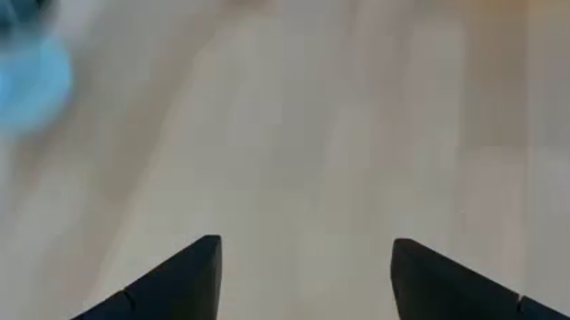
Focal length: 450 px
estimated depth of point (256, 157) = 353 mm
depth of point (394, 62) = 388 mm
measured distance point (394, 62) to point (178, 243) = 232 mm
point (178, 243) or point (313, 112) nearer camera = point (178, 243)
